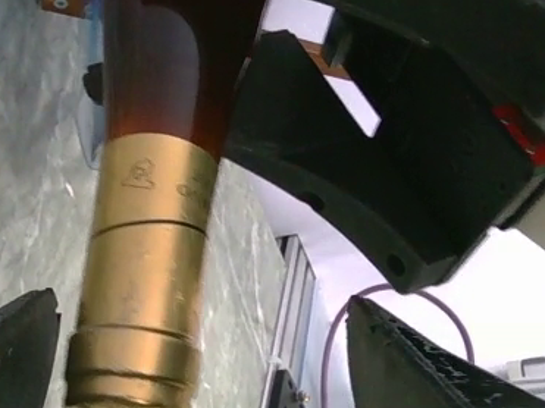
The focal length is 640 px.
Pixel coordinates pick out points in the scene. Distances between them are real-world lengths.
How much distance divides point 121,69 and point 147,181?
3.1cm

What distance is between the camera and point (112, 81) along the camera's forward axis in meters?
0.153

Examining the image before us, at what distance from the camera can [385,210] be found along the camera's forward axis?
0.625ft

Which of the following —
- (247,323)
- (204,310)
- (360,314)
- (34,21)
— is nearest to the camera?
(360,314)

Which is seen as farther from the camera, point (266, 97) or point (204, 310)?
point (204, 310)

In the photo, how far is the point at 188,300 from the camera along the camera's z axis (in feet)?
0.449

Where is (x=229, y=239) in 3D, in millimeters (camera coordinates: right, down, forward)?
(-38, 32, 557)

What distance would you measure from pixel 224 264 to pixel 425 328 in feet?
1.216

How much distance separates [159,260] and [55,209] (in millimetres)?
218

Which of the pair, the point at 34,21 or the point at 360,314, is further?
the point at 34,21

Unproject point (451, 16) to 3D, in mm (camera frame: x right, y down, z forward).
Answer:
(37, -39, 138)

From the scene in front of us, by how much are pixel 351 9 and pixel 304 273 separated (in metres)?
0.613

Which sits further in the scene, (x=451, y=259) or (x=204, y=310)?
(x=204, y=310)

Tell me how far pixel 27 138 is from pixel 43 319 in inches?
8.29

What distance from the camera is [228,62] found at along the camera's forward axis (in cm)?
16.2

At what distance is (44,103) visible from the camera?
0.342 meters

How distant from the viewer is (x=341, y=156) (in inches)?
7.79

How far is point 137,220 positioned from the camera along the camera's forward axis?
13.7 cm

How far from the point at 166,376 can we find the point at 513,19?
0.099 m

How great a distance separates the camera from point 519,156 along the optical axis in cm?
16.2

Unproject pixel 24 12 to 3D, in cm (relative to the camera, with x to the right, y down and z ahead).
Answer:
(-13.6, -10.5, 34.2)

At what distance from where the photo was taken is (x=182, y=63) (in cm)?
15.4

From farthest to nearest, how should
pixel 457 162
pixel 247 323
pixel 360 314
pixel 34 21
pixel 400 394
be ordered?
pixel 247 323 → pixel 34 21 → pixel 457 162 → pixel 360 314 → pixel 400 394
